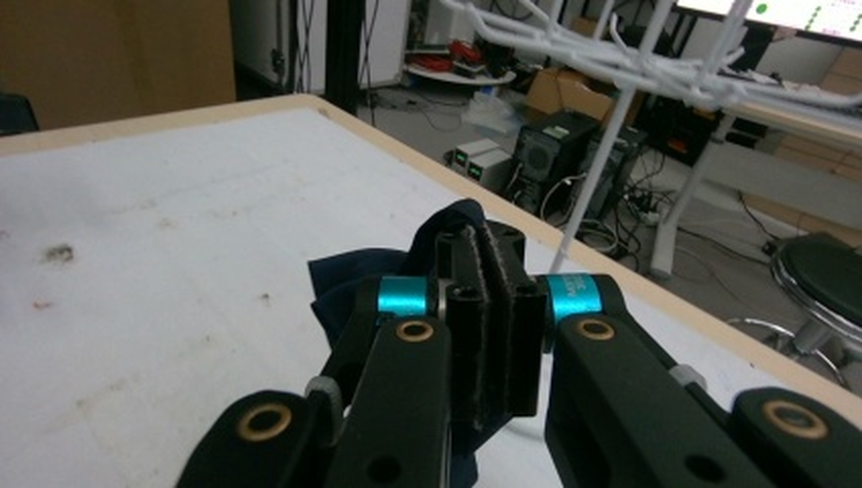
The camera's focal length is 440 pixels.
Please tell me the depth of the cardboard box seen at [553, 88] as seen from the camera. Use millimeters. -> I'd estimate 2514mm.
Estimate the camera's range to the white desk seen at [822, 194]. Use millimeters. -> The white desk seen at [822, 194] sits about 1484mm away.
